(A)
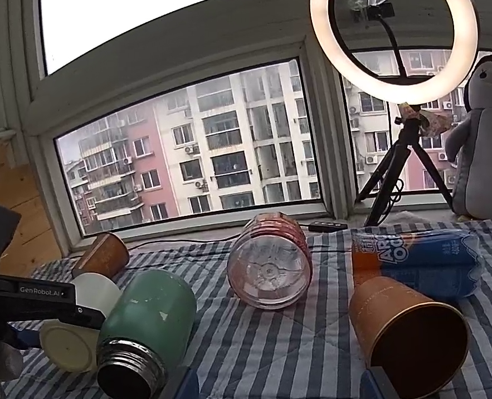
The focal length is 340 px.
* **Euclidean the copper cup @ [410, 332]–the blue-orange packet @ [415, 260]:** 8.5 centimeters
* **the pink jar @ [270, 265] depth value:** 33.0 centimeters
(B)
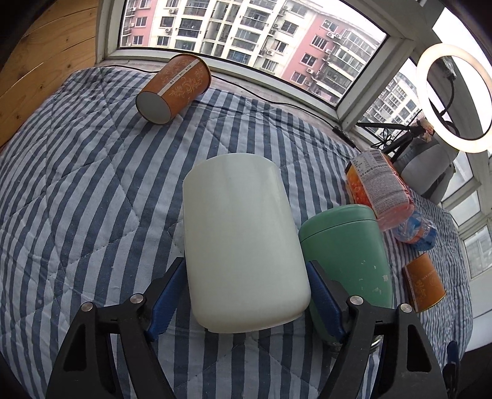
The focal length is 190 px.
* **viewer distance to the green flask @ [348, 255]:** 11.5 centimeters
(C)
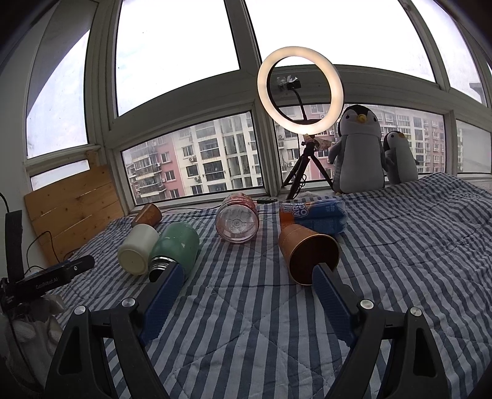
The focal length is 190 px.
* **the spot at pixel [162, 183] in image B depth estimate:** 15.0 centimeters
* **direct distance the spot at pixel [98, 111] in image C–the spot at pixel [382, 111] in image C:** 121.4 centimeters
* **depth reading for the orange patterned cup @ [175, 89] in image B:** 15.0 centimeters
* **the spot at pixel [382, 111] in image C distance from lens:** 49.8 centimeters
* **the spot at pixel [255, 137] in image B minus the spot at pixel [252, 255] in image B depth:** 14.2 centimeters
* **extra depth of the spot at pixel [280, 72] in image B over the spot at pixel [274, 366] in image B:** 25.9 centimeters
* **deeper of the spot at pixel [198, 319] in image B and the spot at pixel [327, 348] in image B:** The spot at pixel [327, 348] in image B
